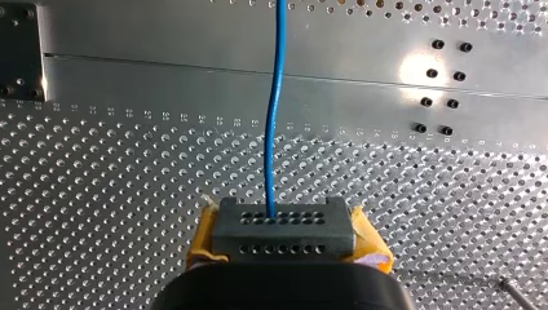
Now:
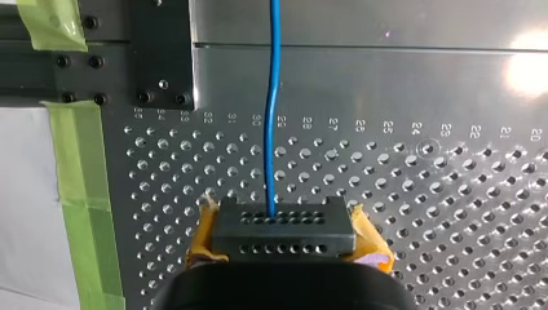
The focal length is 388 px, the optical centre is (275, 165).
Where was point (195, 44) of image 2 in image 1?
[45, 54]
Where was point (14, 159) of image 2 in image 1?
out of view
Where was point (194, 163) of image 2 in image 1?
[47, 141]
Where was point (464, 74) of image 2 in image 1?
[228, 85]
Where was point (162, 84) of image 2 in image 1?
[19, 82]
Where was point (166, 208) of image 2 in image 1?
[26, 176]
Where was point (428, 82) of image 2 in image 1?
[206, 88]
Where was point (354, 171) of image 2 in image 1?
[165, 147]
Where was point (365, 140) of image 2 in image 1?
[170, 125]
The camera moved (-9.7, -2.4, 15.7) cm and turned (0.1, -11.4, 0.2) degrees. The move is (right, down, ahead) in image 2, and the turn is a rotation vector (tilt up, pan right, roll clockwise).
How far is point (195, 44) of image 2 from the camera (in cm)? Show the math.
Same point in image 1: (45, 54)
Lens distortion: small
With the camera's turn undone = (45, 54) rotated by (-0.1, 11.4, -0.2) degrees = (139, 65)
Disparity in x = 139 - 195 = -56 px
Pixels from centre = 139 - 275 = -136 px
Depth = (focal length * move right - pixels from centre * move ahead) / disparity = (388 * (-9.7) - (-136) * 15.7) / (-56) = (-3763.6 - (-2135.2)) / (-56) = -1628.4 / (-56) = 29.1 cm
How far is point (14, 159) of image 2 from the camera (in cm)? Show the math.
Same point in image 1: out of view, so can't triangulate
Estimated depth ≈ 35.8 cm
